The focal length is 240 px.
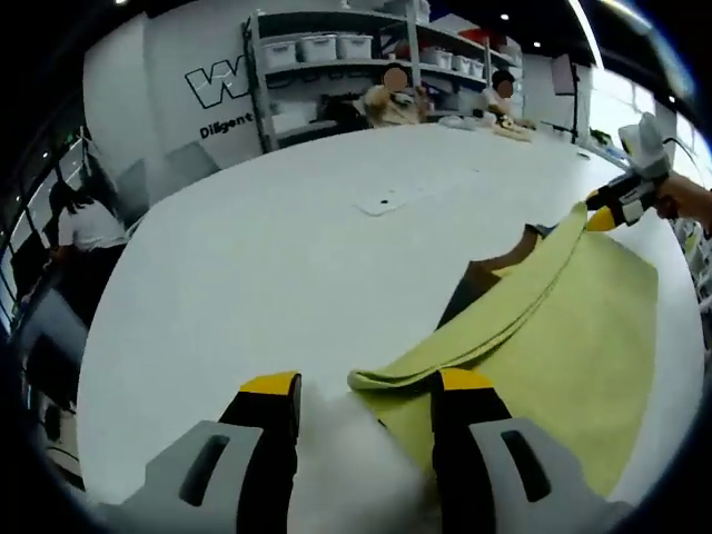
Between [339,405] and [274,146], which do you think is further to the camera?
[274,146]

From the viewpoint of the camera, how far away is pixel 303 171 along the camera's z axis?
446 millimetres

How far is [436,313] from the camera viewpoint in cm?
16.1

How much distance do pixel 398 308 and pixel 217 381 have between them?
0.14m

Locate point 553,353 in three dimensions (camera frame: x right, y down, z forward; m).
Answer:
(0.125, 0.056, 0.108)

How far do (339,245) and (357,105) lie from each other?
197.0 centimetres

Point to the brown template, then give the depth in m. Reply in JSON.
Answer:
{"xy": [490, 278], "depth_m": 0.171}

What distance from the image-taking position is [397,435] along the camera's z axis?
95mm

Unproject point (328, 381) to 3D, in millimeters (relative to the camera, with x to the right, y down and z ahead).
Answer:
(-20, 69, 130)

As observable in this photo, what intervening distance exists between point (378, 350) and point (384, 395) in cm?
3.3

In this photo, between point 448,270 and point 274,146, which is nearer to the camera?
point 448,270

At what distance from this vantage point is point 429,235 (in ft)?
0.77

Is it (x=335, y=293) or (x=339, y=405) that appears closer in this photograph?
(x=339, y=405)

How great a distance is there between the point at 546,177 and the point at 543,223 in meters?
0.26

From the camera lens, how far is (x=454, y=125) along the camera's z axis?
32.60 inches

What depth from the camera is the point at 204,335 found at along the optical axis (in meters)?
0.16

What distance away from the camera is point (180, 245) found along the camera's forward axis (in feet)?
0.93

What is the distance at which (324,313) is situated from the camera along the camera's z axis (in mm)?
171
